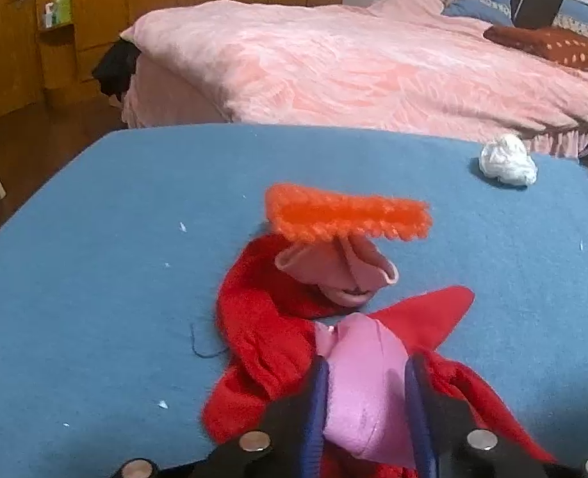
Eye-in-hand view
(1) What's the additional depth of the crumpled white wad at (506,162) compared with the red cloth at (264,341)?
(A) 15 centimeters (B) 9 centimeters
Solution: A
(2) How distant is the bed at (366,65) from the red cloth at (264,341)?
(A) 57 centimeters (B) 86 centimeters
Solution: A
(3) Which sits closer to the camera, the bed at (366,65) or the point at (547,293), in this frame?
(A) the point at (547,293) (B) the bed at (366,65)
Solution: A
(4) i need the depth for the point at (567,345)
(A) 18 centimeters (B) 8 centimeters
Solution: A
